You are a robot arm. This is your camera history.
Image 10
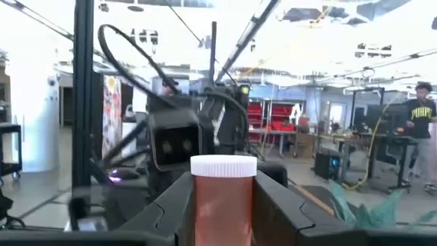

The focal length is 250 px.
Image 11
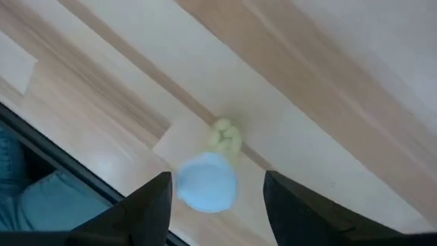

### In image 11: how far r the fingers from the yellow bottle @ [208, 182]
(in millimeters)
about 5 mm

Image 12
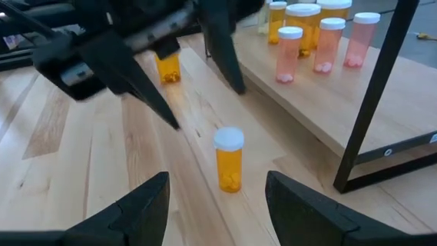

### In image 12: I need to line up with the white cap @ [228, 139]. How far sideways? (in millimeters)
right 17 mm

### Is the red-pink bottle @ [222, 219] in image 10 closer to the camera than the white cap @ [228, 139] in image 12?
yes

